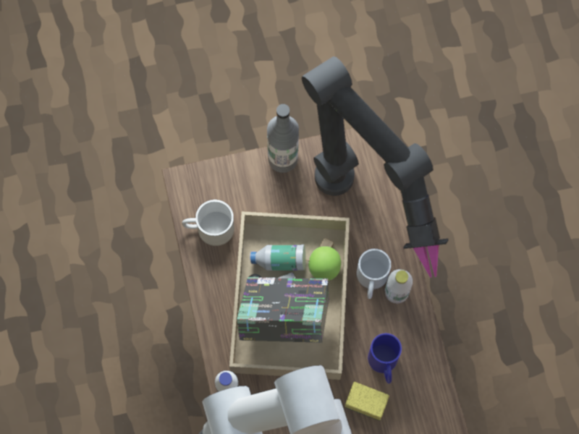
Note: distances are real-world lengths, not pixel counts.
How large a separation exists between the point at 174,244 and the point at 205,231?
770mm

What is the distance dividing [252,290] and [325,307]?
0.175 meters

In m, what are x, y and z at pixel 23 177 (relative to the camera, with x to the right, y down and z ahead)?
(-0.814, -0.121, 3.785)

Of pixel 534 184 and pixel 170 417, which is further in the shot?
pixel 534 184

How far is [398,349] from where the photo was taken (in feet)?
9.466

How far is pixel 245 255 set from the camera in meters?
3.027

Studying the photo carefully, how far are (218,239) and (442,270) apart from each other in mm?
951

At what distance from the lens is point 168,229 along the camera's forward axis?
3.733m

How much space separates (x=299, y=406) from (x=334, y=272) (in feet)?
2.364

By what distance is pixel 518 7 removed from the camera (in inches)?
156.84

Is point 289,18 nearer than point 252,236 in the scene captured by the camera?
No

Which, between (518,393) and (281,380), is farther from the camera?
(518,393)

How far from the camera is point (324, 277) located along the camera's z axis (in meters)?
2.952

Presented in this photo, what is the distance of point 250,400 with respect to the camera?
2400 mm

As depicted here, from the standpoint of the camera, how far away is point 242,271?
118.67 inches

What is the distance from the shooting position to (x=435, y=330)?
2.972 m

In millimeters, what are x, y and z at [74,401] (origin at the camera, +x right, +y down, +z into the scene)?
(-618, 532, 3563)
